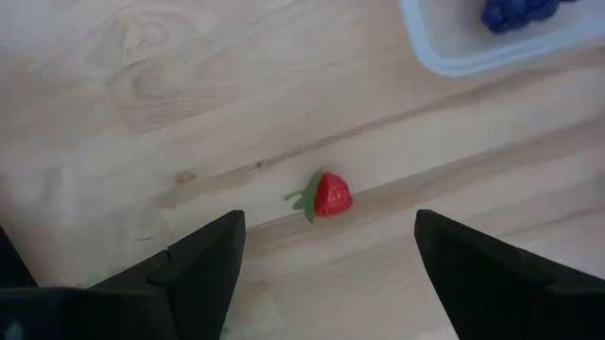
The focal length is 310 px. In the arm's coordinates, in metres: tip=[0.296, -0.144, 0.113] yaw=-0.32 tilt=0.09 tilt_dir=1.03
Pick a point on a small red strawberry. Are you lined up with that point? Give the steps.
Small red strawberry: pixel (324, 201)
Spot straight below the gripper: (315, 156)
Error right in the image ≈ 0.005 m
Error up in the image ≈ -0.027 m
Image right, in the arm's axes = (cos(yaw), sin(yaw)) = (cos(-0.32), sin(-0.32)) = (0.949, -0.315)
Image up, in the arm's axes = (-sin(yaw), cos(yaw)) = (0.315, 0.949)
Move = error right · image right + error up · image up = 0.005 · (0.949, -0.315) + (-0.027) · (0.315, 0.949) = (-0.004, -0.027) m
Goal = tip + move = (0.296, -0.144) + (-0.004, -0.027) = (0.292, -0.171) m
Length of the move = √((-0.004)² + (-0.027)²) = 0.027 m
Lined up (within 0.02 m)? 0.027 ≥ 0.02, so no
